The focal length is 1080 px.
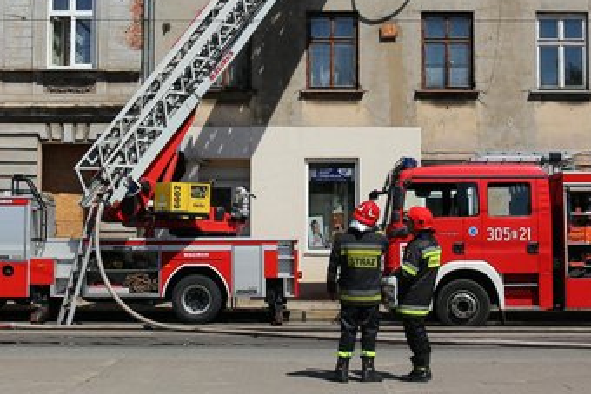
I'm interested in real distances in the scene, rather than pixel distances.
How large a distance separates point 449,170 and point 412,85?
7.51m

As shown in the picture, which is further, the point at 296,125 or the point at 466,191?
the point at 296,125

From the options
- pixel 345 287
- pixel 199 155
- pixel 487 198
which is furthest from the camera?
pixel 199 155

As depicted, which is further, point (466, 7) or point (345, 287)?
point (466, 7)

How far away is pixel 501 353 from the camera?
1509cm

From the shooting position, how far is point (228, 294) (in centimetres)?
2014

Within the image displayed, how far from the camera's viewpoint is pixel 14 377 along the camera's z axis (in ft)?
39.2

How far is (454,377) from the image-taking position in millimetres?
11990

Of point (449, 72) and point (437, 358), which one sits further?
point (449, 72)

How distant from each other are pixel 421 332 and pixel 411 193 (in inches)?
329

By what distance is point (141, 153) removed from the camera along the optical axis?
21.3 meters

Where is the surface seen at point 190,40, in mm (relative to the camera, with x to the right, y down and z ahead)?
(-2208, -3281, 22518)

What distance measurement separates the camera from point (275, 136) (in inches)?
1038

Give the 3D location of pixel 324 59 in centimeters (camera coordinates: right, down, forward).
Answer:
(70, -341, 2682)

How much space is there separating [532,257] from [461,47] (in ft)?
29.0

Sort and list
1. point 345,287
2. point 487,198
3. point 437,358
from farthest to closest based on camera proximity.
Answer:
point 487,198, point 437,358, point 345,287

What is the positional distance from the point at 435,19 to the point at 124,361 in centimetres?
1596

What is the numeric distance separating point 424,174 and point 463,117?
7627mm

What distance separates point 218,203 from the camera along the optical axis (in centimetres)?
2227

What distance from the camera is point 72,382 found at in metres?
11.5

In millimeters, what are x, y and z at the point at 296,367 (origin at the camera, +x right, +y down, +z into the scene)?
(4, 2008, 12894)

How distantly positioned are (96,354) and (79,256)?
5.70m

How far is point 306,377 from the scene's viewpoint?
1191 centimetres
